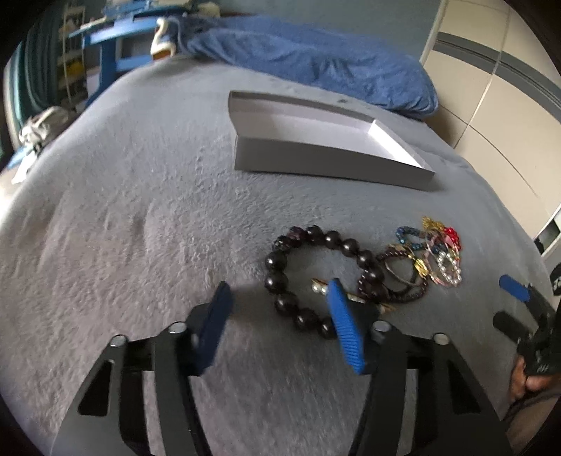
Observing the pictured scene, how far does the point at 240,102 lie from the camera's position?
29.8 centimetres

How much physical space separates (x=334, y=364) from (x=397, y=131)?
63.3 centimetres

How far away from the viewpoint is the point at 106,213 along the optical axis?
13.2cm

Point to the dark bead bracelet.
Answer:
(281, 280)

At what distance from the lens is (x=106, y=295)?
0.10m

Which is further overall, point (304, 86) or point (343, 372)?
point (304, 86)

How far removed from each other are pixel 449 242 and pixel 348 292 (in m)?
0.17

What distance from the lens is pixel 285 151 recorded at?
190 mm

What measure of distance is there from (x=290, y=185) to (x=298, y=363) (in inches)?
6.10

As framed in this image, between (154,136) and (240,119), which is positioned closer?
(154,136)

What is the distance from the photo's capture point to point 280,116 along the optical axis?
0.33m

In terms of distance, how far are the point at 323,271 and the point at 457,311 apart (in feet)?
0.49

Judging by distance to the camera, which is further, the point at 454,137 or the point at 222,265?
the point at 454,137

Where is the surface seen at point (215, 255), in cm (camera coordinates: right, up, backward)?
(-4.2, -1.6, -13.7)

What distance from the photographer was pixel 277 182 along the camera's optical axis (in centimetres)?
20.3

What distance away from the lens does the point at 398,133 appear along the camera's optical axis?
0.51 meters

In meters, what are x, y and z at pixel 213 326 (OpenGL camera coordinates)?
(-0.028, -0.039, -0.081)

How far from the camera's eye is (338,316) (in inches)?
3.86
